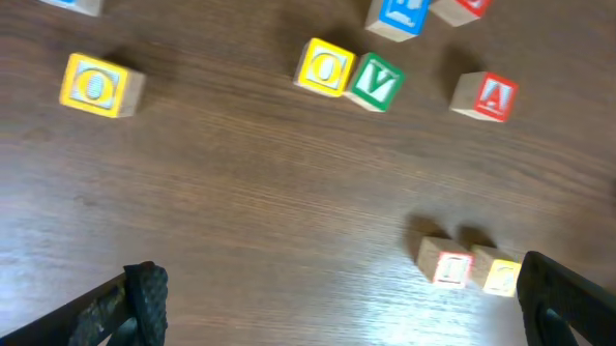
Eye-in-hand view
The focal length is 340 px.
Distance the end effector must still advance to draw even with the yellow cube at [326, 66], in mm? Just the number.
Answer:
153
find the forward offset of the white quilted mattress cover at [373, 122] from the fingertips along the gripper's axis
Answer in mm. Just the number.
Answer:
not in the image
